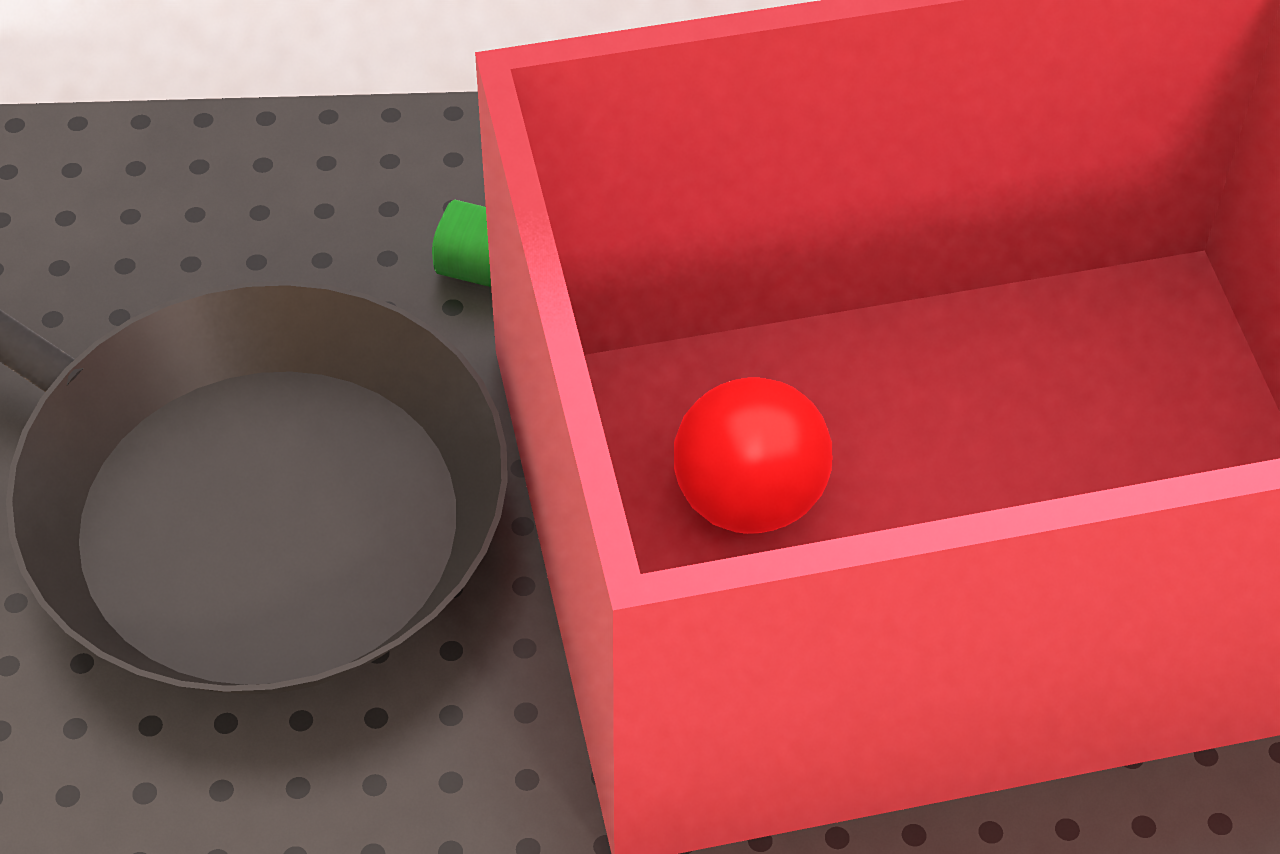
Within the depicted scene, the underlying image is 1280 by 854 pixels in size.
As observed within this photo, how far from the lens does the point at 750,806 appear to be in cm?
106.3

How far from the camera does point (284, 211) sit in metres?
1.310

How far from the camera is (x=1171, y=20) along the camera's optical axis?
113.8 cm

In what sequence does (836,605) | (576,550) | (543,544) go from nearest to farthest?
(836,605), (576,550), (543,544)

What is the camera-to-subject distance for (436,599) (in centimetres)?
113.5

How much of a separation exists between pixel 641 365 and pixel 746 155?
0.478ft

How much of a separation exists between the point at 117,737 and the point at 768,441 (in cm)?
33.5

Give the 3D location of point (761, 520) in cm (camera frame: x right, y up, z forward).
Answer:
(5.8, -4.5, 114.6)

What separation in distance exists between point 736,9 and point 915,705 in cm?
62.9

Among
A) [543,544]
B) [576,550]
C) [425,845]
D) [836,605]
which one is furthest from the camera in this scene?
[543,544]

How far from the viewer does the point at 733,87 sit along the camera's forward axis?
1.110m

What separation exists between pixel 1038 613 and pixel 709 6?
0.645 meters

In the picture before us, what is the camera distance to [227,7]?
1.495 m

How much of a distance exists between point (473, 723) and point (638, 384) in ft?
0.695

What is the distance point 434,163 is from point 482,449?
22.3 cm

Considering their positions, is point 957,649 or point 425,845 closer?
point 957,649

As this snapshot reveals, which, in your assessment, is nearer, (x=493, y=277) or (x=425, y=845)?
(x=425, y=845)

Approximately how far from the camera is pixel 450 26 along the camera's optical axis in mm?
1516

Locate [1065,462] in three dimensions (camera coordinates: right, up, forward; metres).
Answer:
(0.215, -0.018, 1.211)

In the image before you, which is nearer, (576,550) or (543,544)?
(576,550)

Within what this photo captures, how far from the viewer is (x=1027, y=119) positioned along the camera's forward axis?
1.174m

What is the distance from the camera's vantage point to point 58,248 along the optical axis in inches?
50.91

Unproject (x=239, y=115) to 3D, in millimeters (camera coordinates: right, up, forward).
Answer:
(-226, 176, 1351)
